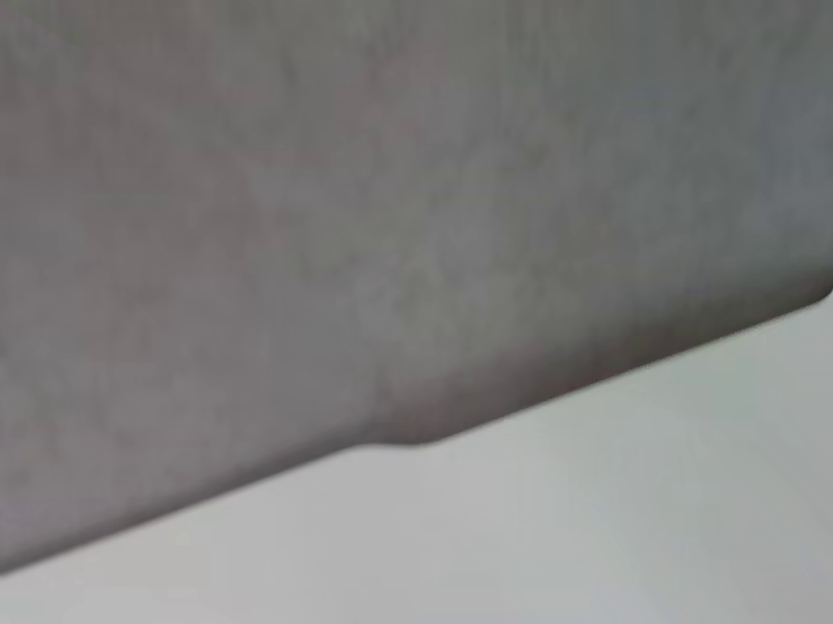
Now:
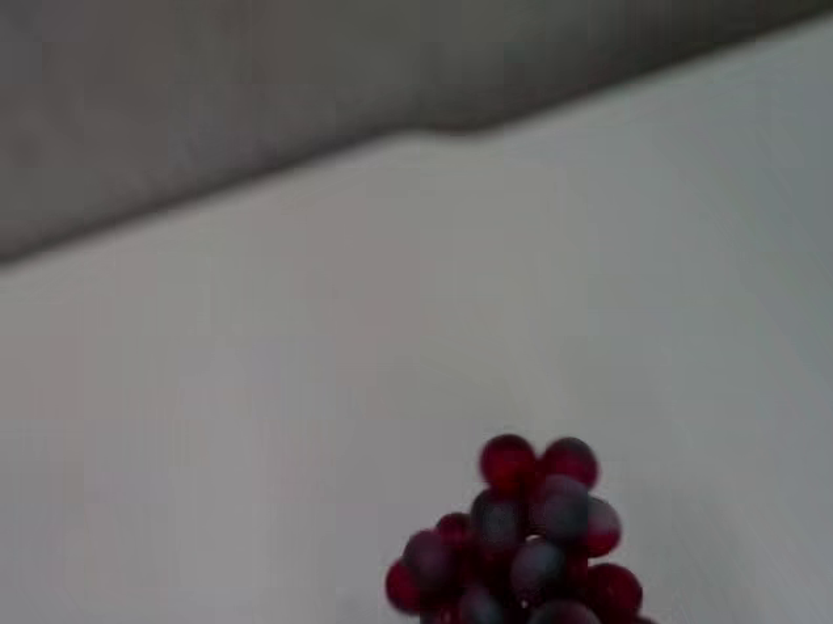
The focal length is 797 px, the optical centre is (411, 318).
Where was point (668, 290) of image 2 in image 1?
[591, 586]
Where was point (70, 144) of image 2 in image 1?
[40, 472]
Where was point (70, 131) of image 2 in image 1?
[41, 460]
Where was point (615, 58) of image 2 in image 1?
[532, 371]
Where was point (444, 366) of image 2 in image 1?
out of view
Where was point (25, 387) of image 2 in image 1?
out of view
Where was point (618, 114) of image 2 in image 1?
[538, 420]
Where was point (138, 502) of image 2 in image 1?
out of view
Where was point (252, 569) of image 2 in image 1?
out of view
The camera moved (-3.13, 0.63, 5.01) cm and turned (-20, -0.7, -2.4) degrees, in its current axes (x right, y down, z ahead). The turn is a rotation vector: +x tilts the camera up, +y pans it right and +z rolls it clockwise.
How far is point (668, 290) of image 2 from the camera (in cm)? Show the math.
Match in image 1: (591, 586)
Lens distortion: small
Without the rotation = (591, 586) rotated by (20, 0.7, 2.4) degrees = (586, 306)
Parallax in x = 586 - 668 = -82 px
Pixels from centre = 586 - 411 = 175 px
Depth = (focal length × move right - pixels from centre × move ahead) / parallax = (797 × (-3.13) - 175 × 5.01) / (-82) = (-2494.61 - 876.75) / (-82) = -3371.36 / (-82) = 41.1 cm
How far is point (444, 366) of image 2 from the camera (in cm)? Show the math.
Match in image 1: out of view, so can't triangulate
Estimated depth ≈ 40.1 cm
